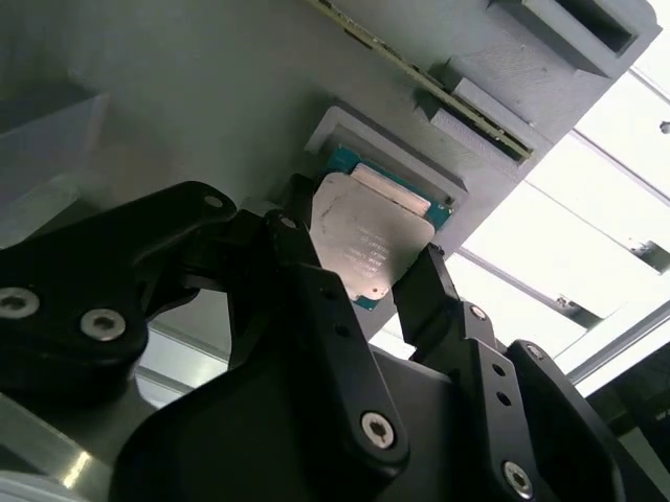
Q: For this image, is the spot at x=483, y=325 less than 0.06 metres away from the camera? Return a boolean.
A: false
Q: distance camera the cpu @ x=364, y=243
A: 0.148 metres
Q: What's the distance from my viewpoint to the spot at x=668, y=275?
A: 0.179 metres
Q: What is the depth value of the spot at x=618, y=218?
A: 0.168 metres
Q: Compute the depth of the grey fixture tray @ x=208, y=84 in camera coordinates.
A: 0.141 metres
Q: Let me know the depth of the spot at x=341, y=56.
A: 0.134 metres
